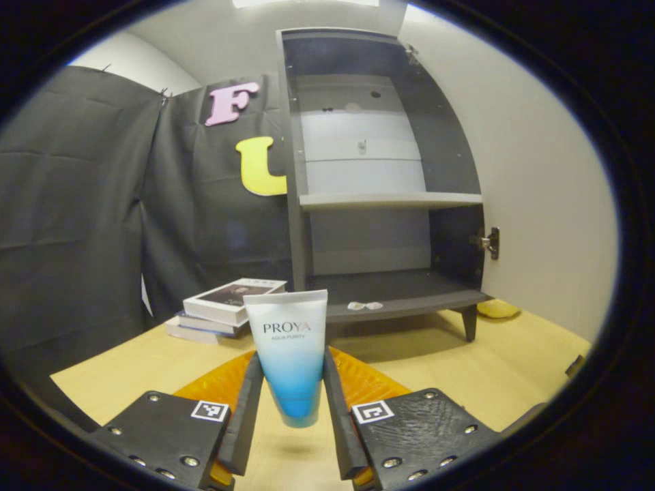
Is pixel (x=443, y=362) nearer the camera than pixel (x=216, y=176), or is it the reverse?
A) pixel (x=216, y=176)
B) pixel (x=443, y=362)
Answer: B) pixel (x=443, y=362)
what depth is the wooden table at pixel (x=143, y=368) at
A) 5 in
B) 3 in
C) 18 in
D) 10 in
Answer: D) 10 in
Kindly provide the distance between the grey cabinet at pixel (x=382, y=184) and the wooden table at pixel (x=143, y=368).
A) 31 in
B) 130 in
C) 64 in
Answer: A) 31 in
